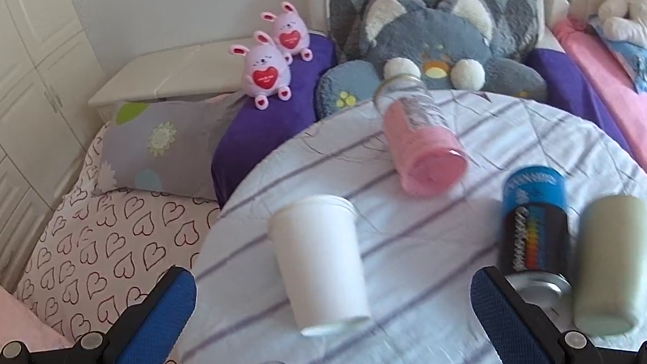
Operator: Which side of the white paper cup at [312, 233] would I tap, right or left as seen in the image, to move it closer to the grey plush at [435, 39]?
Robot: left
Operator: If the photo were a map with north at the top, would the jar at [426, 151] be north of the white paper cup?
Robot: yes
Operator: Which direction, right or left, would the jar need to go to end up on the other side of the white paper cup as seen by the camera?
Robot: left
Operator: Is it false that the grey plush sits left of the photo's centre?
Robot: yes
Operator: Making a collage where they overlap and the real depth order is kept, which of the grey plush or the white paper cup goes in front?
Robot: the white paper cup
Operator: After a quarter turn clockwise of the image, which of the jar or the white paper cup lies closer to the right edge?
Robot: the jar
